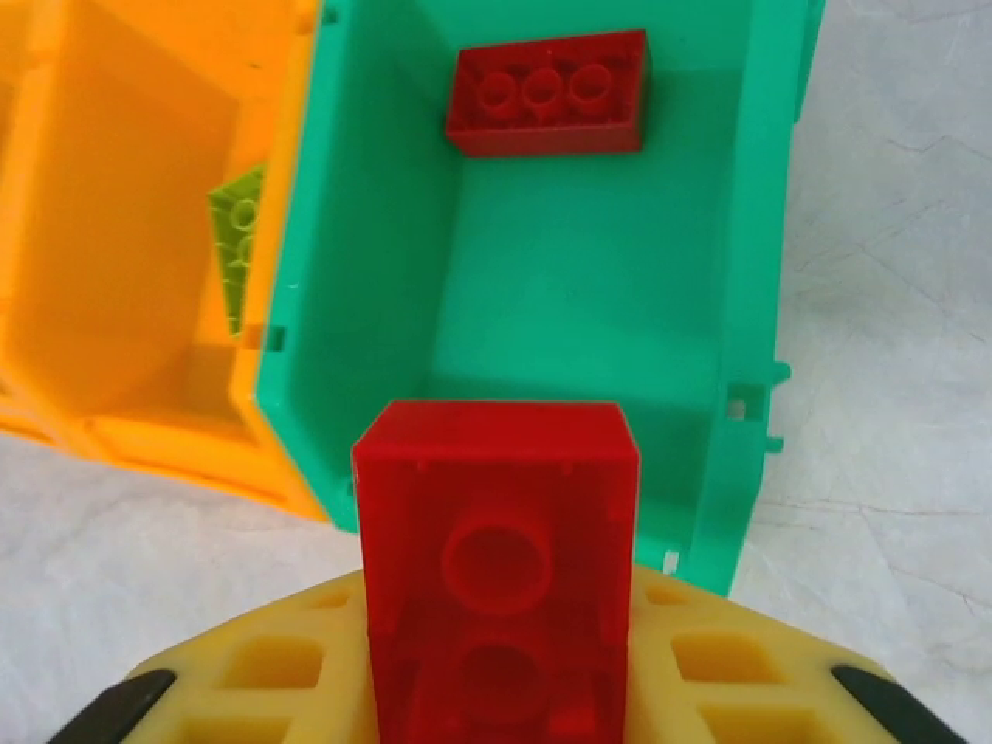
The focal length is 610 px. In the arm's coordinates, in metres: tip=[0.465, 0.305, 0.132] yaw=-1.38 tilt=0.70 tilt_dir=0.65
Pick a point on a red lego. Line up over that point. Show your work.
Red lego: at (498, 504)
Spot straight below the gripper: (498, 603)
Gap right in the image ≈ 0.011 m
Gap up in the image ≈ 0.016 m
Image right, in the arm's axes = (cos(yaw), sin(yaw)) = (cos(-1.38), sin(-1.38)) = (0.190, -0.982)
Image up, in the arm's axes = (-sin(yaw), cos(yaw)) = (0.982, 0.190)
Move = gap right · image right + gap up · image up = 0.011 · (0.190, -0.982) + 0.016 · (0.982, 0.190) = (0.018, -0.008) m
Target = tip + move = (0.465, 0.305) + (0.018, -0.008) = (0.483, 0.297) m
Length of the move = √(0.018² + (-0.008)²) = 0.01970 m
Already lined up (within 0.02 m)? 0.01970 < 0.02, so yes
